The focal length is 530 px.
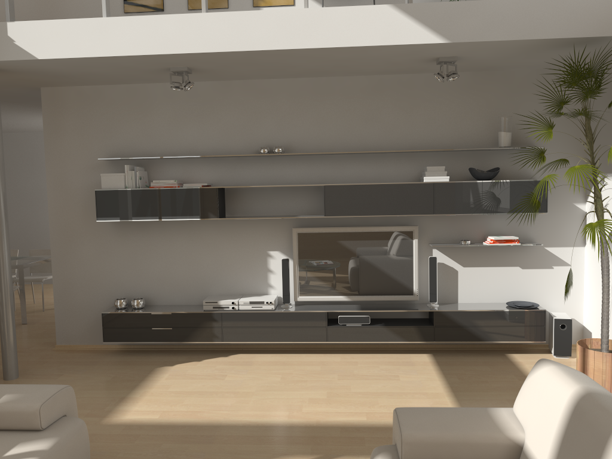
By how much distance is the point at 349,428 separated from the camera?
11.8 ft

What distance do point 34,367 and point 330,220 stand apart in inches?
123

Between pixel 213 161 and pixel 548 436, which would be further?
pixel 213 161

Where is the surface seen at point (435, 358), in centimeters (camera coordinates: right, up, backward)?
(122, -122, -501)

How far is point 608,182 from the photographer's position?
4.65 m

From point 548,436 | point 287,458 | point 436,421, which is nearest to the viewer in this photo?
point 548,436

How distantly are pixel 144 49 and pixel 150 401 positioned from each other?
2755 mm

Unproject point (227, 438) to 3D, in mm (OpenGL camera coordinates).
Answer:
(-519, -1378, -3498)

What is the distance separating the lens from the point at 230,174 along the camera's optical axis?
17.4 ft

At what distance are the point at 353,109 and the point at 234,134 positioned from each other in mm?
1199

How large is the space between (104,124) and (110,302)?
1.82 meters

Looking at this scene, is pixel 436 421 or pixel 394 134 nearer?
pixel 436 421

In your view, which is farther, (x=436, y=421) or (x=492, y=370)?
(x=492, y=370)

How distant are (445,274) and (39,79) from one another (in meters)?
4.31

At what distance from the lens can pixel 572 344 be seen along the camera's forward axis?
5.19 m

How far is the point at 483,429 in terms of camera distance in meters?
2.31

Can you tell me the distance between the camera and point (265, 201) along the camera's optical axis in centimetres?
529

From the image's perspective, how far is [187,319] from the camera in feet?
16.9

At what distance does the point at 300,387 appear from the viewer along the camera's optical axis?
4353 millimetres

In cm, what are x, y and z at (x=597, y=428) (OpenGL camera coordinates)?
(98, -67, -179)

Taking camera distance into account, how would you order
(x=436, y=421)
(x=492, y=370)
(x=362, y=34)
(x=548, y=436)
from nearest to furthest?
1. (x=548, y=436)
2. (x=436, y=421)
3. (x=362, y=34)
4. (x=492, y=370)

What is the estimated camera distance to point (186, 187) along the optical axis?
16.5 feet

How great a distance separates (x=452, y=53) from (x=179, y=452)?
361 cm
